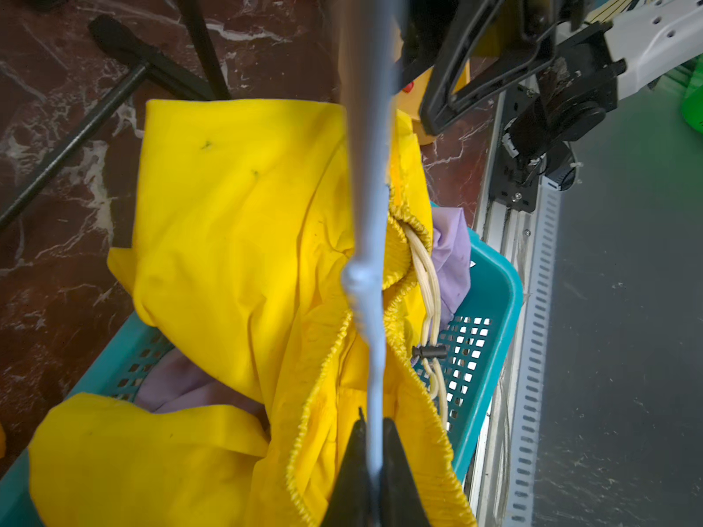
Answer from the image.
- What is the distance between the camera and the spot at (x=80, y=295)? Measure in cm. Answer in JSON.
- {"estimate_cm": 30.0}
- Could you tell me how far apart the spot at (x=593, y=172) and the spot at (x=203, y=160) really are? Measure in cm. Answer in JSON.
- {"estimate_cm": 55.1}
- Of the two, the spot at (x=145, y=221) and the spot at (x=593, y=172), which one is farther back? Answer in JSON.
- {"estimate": "spot at (x=593, y=172)"}
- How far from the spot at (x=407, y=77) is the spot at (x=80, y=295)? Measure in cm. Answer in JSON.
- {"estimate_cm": 34.4}
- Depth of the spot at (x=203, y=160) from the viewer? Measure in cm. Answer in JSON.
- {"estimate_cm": 19.2}
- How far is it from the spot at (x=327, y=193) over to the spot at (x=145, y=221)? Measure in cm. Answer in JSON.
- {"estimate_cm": 11.3}
